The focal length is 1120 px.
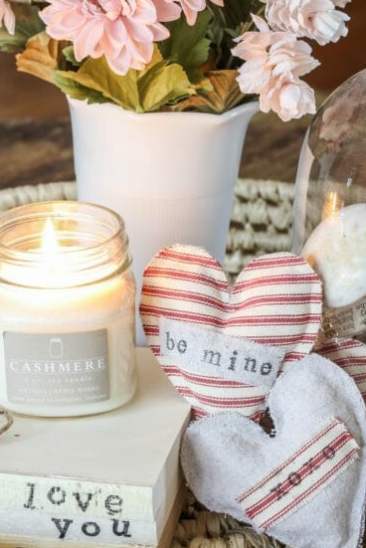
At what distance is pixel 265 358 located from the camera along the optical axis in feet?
2.36

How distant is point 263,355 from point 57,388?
0.43 feet

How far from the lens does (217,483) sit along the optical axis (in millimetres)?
712

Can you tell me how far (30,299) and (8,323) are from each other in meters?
0.02

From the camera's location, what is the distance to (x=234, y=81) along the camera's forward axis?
0.78 m

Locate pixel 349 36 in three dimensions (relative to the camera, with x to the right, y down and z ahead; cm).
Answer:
(42, -60, 281)

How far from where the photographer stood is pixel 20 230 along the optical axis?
76 centimetres

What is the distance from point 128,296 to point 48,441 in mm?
103

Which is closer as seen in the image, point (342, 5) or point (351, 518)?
point (351, 518)

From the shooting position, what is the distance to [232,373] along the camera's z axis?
2.35ft

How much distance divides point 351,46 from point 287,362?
86.2 inches

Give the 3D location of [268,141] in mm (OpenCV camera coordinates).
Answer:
(96, -149, 1254)

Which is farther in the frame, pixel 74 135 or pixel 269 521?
pixel 74 135

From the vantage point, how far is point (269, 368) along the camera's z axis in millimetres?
719

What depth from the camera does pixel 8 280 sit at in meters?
0.70

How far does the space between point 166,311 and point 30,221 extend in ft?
0.37

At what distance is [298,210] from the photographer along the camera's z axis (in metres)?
0.89

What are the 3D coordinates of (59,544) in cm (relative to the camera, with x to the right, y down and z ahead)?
(-7, 16, 69)

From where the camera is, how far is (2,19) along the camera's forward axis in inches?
31.3

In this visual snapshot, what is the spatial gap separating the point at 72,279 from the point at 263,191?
431 millimetres
